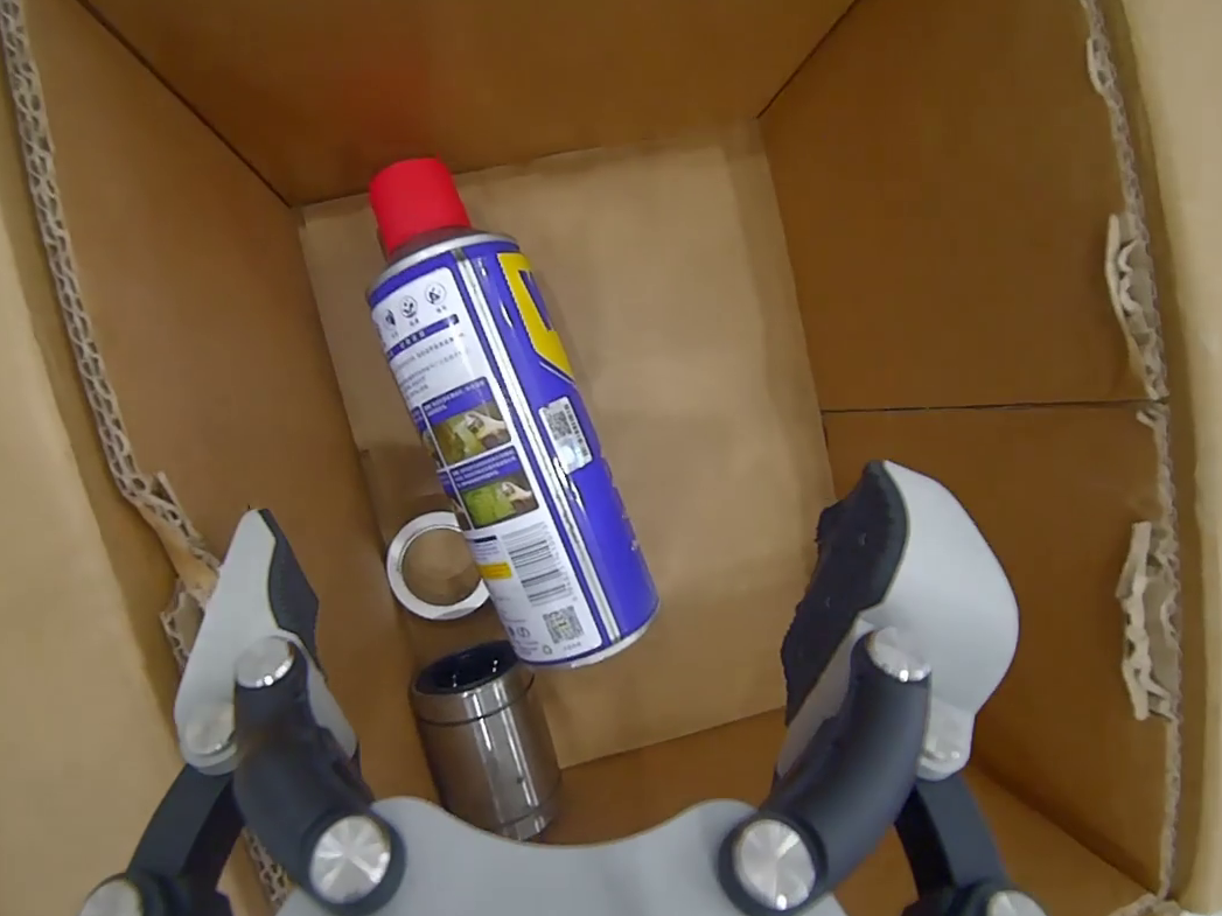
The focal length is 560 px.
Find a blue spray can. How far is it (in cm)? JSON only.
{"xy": [509, 434], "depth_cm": 19.4}
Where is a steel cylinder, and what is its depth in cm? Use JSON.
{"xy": [490, 736], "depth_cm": 21.8}
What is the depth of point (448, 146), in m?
0.22
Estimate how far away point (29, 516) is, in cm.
9.4
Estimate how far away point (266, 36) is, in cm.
14.2
